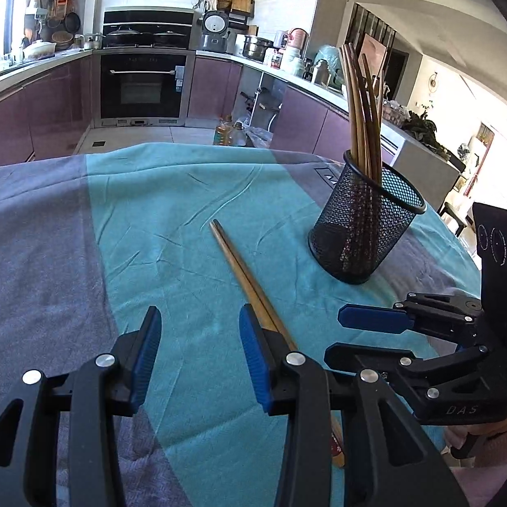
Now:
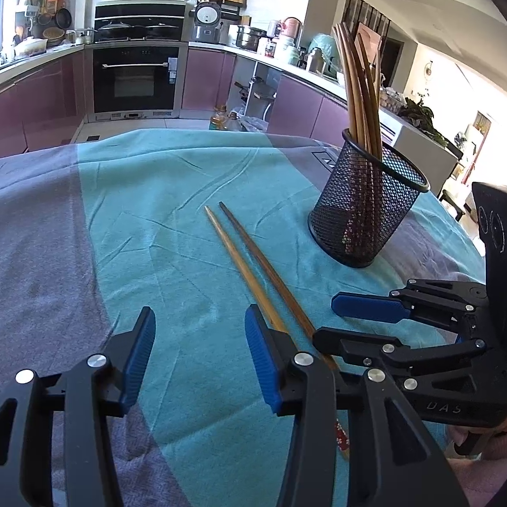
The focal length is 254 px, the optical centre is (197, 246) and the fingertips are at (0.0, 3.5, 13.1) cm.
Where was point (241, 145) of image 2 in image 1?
[246, 161]
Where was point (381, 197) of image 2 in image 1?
[379, 219]
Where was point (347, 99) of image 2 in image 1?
[350, 117]
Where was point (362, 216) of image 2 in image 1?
[360, 236]
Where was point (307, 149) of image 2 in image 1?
[310, 165]
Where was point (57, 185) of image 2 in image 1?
[67, 197]
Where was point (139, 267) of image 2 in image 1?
[147, 280]
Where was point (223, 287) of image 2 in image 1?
[225, 301]
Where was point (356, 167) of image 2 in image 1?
[356, 189]
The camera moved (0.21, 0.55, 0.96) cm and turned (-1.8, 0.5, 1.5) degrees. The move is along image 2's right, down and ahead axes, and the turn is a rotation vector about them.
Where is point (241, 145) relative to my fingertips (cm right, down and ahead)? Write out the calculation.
Same point in image 1: (246, 161)
Lens distortion: small
With the camera's turn undone = (246, 161) rotated by (1.8, -0.5, -1.5) degrees = (242, 151)
Shift in y = 151 - 145 = 6 px, too small to triangulate
Estimated depth ≈ 27.3 cm
Right of the camera ≈ 5.1 cm
Down from the camera ≈ -11.7 cm
From the fingertips = (right, down, depth) - fingertips = (5.1, -11.7, 27.3) - (0.0, 3.5, 13.1) = (5.1, -15.2, 14.2) cm
Between the fingers? no
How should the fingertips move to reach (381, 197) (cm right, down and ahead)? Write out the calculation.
Same point in image 1: (379, 219)
Lens distortion: too large to triangulate
Estimated depth ≈ 13.7 cm
Right of the camera ≈ 12.6 cm
Down from the camera ≈ -3.3 cm
From the fingertips = (right, down, depth) - fingertips = (12.6, -3.3, 13.7) - (0.0, 3.5, 13.1) = (12.6, -6.8, 0.6) cm
Between the fingers? no
